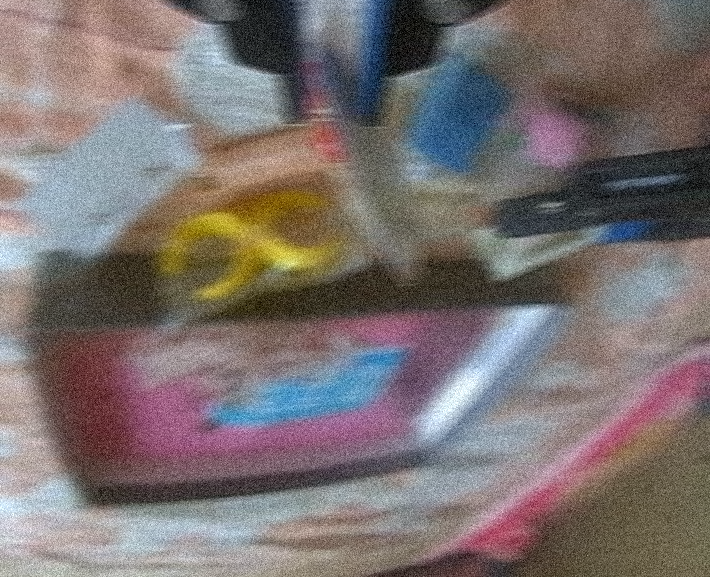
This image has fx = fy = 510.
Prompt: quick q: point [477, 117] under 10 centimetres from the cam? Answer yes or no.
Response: no

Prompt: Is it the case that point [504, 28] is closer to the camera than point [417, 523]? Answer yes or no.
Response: yes

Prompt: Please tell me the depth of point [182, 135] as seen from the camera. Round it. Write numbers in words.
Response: eighteen centimetres

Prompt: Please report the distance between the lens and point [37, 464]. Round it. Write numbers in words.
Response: thirty-two centimetres

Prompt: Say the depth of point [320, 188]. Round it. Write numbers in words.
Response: twenty-two centimetres

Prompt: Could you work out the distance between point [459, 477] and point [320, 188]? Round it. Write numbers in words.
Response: fifty-three centimetres

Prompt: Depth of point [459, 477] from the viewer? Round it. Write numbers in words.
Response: sixty-three centimetres

